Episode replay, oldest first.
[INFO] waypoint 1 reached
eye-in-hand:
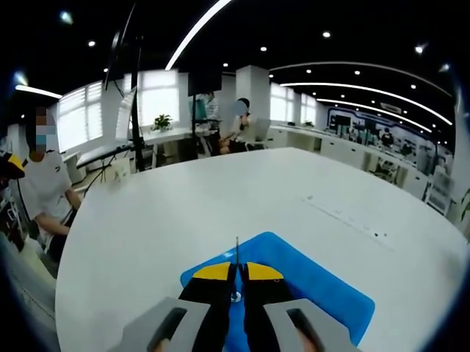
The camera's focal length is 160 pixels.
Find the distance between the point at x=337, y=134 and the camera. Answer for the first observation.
About 415.3 centimeters.

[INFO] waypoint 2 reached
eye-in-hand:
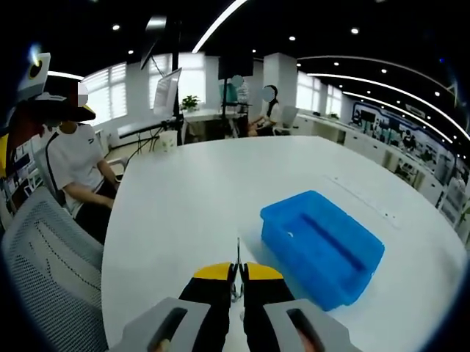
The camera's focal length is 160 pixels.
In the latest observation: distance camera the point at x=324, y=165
About 48.8 centimeters.

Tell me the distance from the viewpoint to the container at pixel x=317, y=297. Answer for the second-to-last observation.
About 12.6 centimeters.

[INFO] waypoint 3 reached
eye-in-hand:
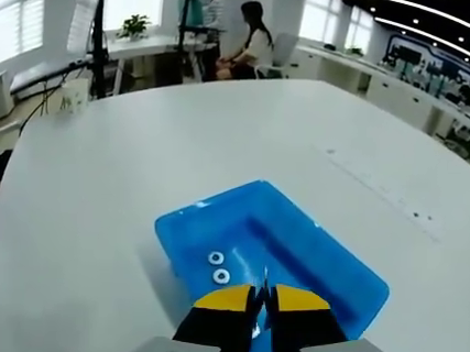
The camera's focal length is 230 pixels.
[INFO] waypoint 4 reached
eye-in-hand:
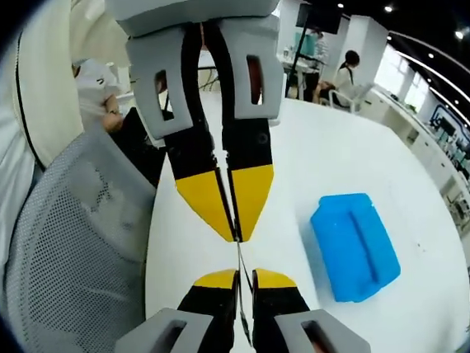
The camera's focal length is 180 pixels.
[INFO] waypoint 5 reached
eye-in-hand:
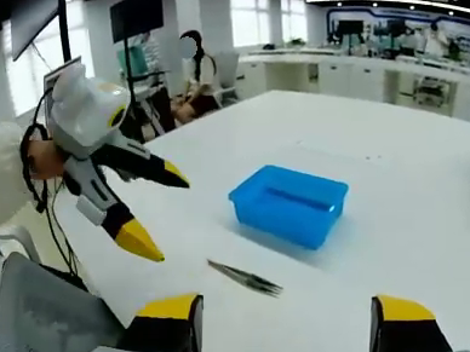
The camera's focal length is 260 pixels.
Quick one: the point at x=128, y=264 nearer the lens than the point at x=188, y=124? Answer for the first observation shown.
Yes.

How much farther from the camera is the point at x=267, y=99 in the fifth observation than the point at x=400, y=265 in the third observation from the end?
93.4 centimeters.

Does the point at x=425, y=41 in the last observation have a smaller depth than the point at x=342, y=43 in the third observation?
Yes.

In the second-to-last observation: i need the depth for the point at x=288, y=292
About 6.7 centimeters.

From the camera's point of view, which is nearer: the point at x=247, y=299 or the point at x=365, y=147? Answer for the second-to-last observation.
The point at x=247, y=299.

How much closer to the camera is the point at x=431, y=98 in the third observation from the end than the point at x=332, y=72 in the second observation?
138.4 centimeters.

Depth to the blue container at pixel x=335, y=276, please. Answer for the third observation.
About 17.8 centimeters.

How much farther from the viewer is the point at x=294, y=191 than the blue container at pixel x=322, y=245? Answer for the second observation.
About 13.6 centimeters.

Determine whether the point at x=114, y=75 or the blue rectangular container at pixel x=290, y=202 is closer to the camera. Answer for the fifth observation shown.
The blue rectangular container at pixel x=290, y=202.

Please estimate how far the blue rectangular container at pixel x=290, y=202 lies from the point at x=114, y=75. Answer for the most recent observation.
About 457.0 centimeters.

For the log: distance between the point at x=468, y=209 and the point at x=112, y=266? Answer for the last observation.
About 65.4 centimeters.

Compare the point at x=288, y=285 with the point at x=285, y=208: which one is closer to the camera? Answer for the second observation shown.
The point at x=288, y=285.

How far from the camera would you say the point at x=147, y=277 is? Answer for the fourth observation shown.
About 18.1 centimeters.

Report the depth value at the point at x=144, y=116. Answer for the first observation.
About 324.2 centimeters.

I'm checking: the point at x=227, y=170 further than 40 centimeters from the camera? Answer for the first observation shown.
Yes.

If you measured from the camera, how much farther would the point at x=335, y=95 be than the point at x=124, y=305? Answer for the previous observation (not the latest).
About 149.2 centimeters.

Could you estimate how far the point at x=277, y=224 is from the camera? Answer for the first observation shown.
About 27.8 centimeters.

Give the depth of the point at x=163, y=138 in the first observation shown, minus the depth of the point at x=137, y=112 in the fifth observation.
-30.2 centimeters.

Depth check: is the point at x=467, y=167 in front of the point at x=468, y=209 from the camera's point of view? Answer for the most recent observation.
No.

